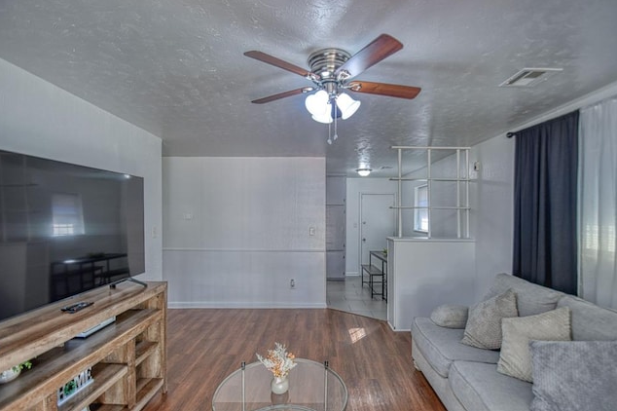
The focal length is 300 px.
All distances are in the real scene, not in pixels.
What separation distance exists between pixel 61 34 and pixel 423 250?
3873 millimetres

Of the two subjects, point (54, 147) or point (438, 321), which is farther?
point (438, 321)

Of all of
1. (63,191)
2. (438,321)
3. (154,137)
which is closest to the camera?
(63,191)

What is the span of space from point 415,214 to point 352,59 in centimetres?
607

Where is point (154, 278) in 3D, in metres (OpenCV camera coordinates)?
(-1.70, 0.80, 3.30)

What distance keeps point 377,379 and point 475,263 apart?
82.0 inches

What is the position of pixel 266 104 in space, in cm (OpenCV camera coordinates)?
(-35, -82, 244)

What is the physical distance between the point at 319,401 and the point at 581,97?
295 cm

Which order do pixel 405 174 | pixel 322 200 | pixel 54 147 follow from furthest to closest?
pixel 405 174
pixel 322 200
pixel 54 147

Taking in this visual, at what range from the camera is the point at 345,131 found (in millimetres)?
3261

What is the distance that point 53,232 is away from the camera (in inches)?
66.5

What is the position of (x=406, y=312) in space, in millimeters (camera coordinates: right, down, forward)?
(1255, 1368, 3854)

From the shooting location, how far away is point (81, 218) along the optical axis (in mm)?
1899

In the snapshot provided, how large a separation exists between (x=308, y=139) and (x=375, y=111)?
3.89 feet

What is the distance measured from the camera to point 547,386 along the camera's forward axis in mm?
1589

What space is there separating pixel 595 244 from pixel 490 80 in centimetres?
148

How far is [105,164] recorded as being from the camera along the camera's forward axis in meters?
2.59

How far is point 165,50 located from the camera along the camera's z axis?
1.60 m

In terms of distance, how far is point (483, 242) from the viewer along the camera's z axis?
3720 millimetres

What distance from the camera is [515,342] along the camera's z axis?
1.97 m

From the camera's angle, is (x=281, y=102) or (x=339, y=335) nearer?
(x=281, y=102)

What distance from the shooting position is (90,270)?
197 cm

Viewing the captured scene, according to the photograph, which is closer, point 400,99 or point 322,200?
point 400,99
